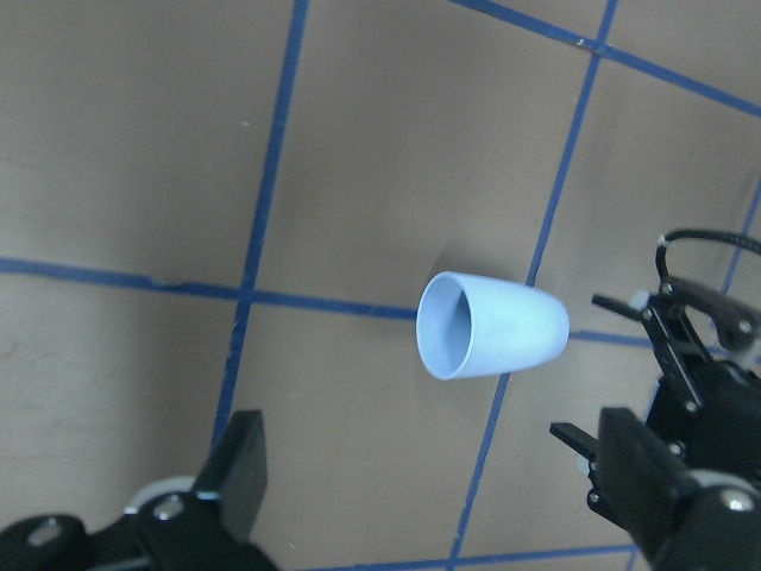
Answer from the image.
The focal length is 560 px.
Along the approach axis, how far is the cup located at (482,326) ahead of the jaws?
0.231 metres.
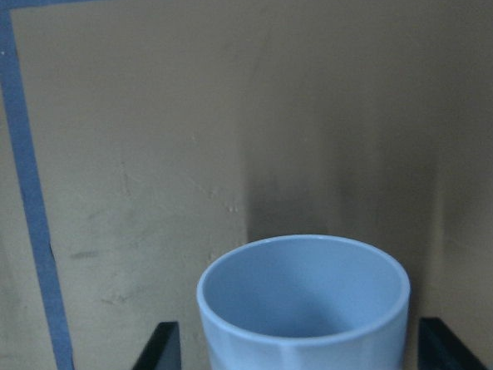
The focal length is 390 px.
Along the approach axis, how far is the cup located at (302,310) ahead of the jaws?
0.024 metres.
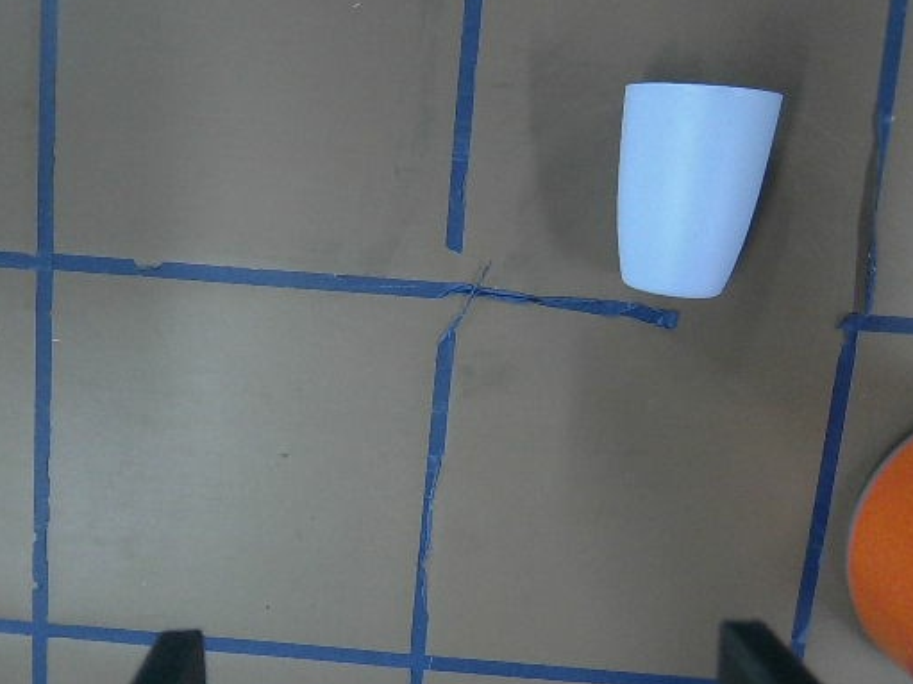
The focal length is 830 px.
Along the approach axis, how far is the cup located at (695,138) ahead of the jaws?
0.267 metres.
